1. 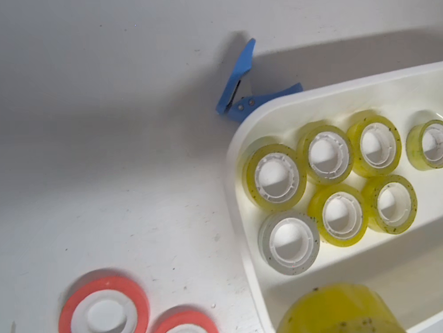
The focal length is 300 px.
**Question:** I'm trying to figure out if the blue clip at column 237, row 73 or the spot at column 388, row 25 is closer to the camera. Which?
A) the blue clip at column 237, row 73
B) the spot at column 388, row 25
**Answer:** A)

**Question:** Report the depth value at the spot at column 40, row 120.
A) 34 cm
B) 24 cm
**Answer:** B)

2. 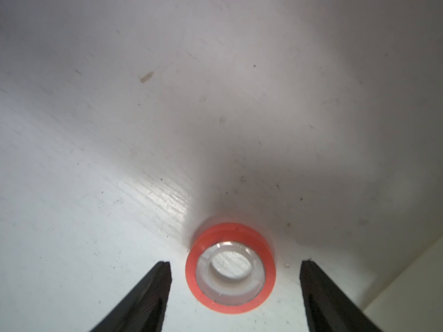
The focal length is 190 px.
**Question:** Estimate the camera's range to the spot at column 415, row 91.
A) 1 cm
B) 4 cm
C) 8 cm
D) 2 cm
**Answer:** C)

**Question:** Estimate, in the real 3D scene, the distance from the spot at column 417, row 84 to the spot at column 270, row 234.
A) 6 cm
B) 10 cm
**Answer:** B)

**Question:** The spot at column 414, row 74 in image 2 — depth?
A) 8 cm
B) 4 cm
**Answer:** A)

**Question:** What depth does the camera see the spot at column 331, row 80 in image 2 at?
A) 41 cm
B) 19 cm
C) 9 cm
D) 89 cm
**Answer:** C)

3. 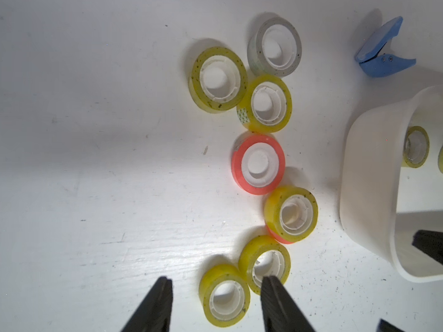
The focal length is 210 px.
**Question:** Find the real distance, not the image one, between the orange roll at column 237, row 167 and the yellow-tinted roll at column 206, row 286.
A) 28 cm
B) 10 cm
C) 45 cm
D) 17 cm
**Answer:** B)

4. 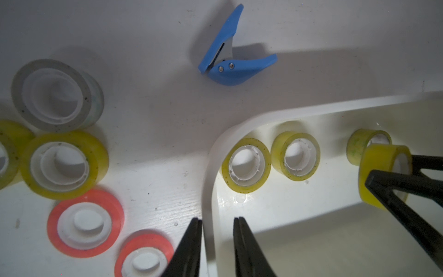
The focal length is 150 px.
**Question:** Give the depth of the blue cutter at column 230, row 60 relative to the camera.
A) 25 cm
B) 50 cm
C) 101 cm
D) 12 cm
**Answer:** D)

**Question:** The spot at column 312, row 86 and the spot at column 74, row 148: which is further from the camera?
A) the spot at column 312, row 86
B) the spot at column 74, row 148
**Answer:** A)

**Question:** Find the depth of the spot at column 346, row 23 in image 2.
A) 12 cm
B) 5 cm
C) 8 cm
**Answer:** C)

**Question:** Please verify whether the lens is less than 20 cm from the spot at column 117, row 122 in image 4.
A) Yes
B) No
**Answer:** A)

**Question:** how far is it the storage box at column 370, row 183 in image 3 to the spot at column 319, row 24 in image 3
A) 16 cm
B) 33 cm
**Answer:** A)

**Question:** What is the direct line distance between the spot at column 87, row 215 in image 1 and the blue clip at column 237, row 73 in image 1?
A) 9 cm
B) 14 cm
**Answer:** B)

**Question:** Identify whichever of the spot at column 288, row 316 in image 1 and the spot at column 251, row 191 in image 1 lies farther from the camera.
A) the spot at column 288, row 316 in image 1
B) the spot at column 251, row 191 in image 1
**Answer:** B)

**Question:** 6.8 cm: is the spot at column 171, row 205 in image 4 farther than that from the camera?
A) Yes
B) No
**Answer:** A)

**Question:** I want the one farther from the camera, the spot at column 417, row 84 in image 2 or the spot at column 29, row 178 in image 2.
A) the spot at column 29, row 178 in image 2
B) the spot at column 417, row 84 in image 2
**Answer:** A)

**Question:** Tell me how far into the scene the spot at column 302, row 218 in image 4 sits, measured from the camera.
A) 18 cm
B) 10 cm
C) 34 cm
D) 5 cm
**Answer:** A)

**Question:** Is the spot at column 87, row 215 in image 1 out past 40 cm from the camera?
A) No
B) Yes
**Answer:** A)

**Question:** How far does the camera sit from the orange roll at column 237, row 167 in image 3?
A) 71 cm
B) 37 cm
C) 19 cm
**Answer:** C)

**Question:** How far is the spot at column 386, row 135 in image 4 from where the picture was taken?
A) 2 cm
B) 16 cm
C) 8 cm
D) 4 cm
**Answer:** B)

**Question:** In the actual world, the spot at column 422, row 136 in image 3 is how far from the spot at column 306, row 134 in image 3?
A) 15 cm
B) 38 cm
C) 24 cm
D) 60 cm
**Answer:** A)

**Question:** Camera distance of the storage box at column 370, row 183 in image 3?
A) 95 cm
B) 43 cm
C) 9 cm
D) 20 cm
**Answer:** D)

